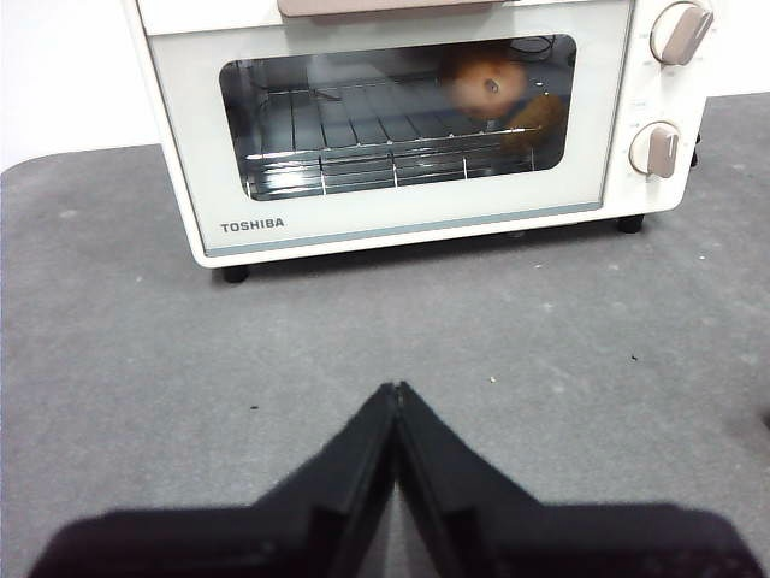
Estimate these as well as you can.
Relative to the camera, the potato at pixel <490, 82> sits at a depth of 34.4 centimeters.
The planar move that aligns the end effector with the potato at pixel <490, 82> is 5.9 centimeters right and 7.2 centimeters up.
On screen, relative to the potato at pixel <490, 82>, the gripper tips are lower.
